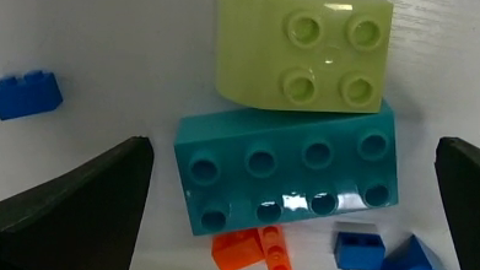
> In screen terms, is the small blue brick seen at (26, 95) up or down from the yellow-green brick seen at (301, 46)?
Down
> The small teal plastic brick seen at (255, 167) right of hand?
No
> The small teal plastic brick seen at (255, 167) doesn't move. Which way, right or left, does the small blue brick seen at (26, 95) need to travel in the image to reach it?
Right
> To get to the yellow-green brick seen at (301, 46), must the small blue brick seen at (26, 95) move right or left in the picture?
Right
